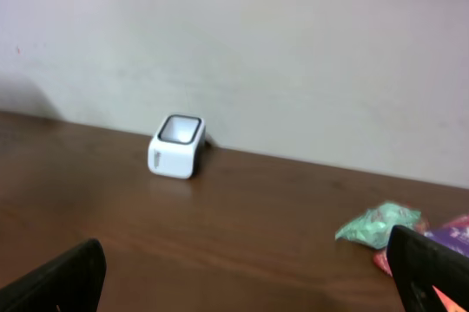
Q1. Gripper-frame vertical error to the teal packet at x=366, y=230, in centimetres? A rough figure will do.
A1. Move 19 cm down.

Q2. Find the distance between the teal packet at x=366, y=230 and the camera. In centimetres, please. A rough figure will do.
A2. 39 cm or so.

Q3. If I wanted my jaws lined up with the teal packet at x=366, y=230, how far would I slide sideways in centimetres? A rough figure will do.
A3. About 18 cm to the right.

